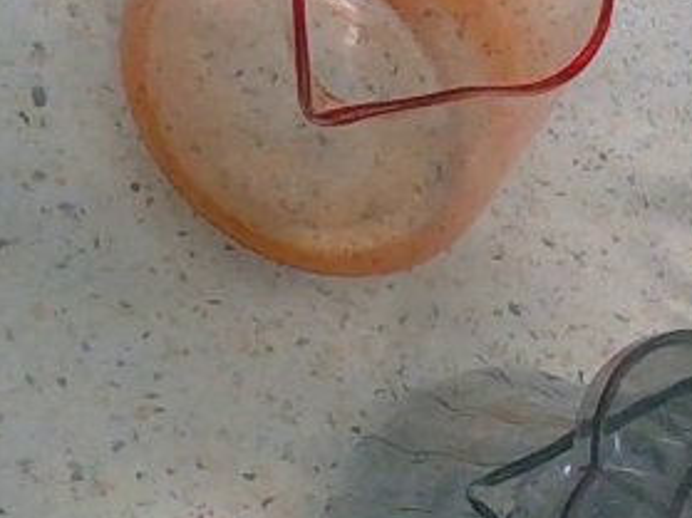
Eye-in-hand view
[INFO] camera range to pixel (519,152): 300 mm
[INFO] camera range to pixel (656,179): 320 mm
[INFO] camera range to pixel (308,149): 270 mm
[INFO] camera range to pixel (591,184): 309 mm
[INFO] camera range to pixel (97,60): 256 mm
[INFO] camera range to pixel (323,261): 257 mm
